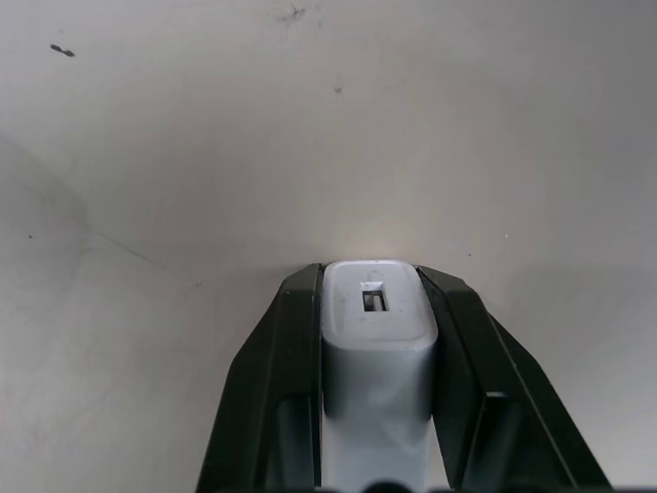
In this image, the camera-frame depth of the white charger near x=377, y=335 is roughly 7.8cm.
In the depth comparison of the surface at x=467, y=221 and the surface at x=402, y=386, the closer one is the surface at x=402, y=386.
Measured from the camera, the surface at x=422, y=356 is 7.6cm away.
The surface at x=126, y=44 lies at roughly 8.2cm from the camera.
